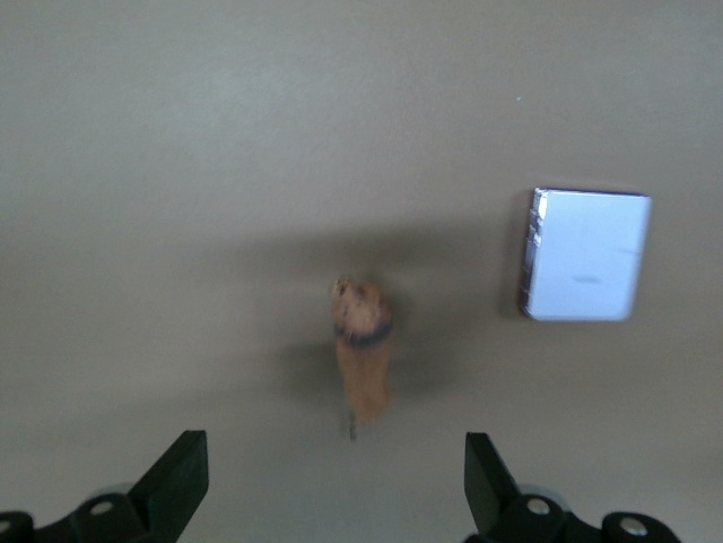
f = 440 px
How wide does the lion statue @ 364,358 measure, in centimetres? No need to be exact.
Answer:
My estimate is 3 centimetres.
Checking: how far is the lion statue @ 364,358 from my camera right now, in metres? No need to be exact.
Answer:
0.24 metres, roughly.
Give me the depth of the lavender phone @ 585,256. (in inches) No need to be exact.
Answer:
Maybe 11 inches.
